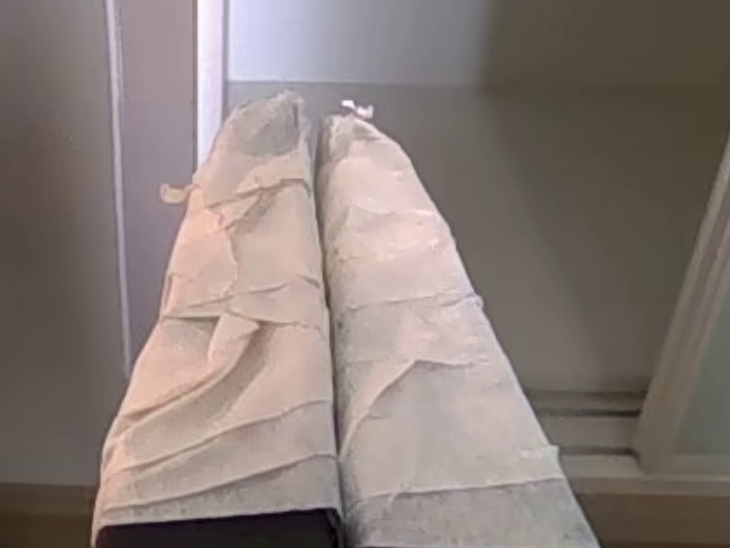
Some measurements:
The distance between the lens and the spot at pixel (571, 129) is 129 centimeters.
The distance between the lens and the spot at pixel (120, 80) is 64 centimeters.
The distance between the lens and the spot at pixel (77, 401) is 79 centimeters.
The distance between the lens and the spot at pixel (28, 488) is 85 centimeters.
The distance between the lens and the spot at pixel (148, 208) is 70 centimeters.
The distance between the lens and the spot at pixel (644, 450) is 92 centimeters.
